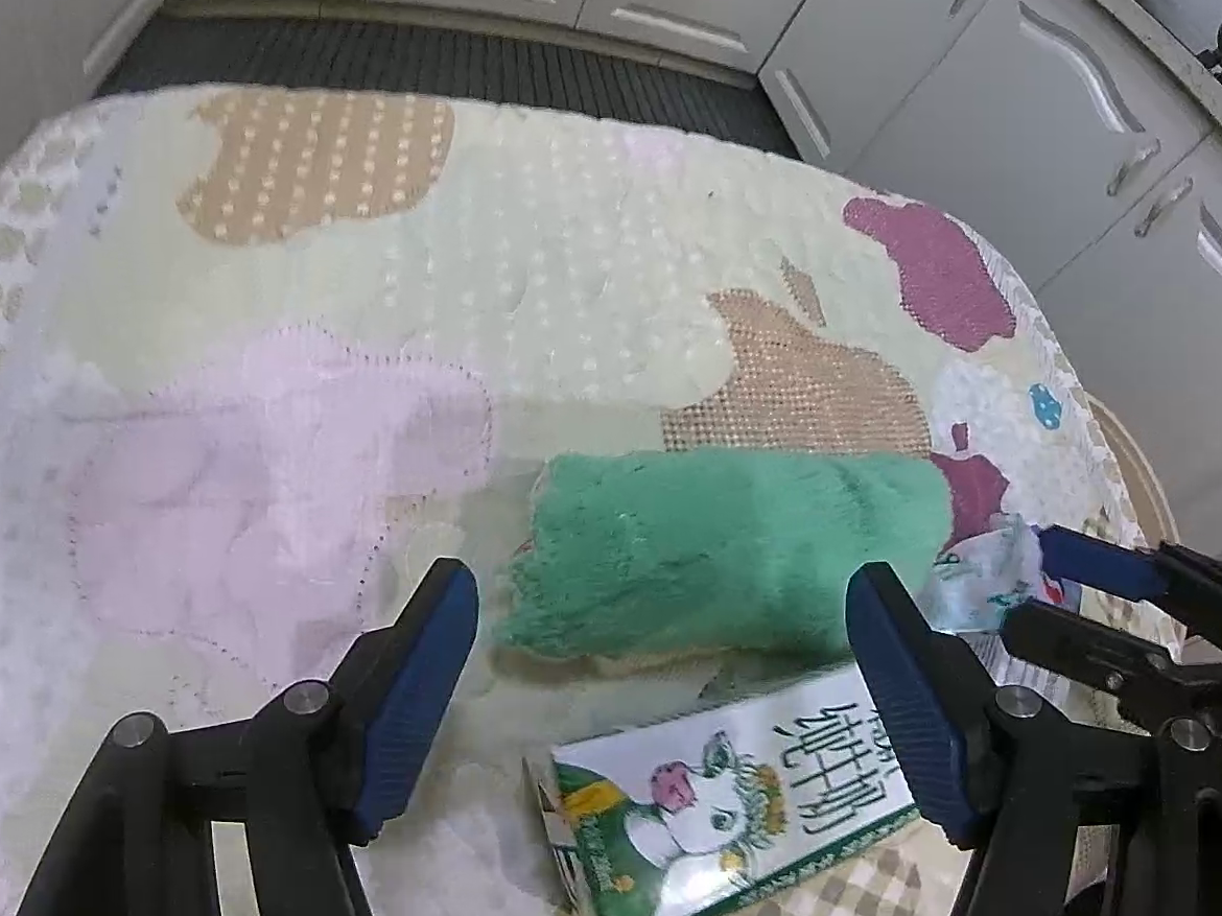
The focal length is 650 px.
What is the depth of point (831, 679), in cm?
14.5
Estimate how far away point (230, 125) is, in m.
0.197
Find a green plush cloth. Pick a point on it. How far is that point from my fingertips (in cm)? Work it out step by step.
Where the fingertips would meet: pixel (660, 585), depth ~ 13.1 cm
Green plush cloth: pixel (733, 549), depth ~ 15.4 cm
Ahead = object depth - fingertip depth = 15.4 - 13.1 = 2.3 cm
Right of the fingertips ~ 1.8 cm
Down from the fingertips ~ -0.3 cm
Distance = sqrt(ahead**2 + right**2 + down**2) = sqrt(2.3**2 + 1.8**2 + (-0.3)**2) = 2.9 cm
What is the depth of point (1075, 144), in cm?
70.4
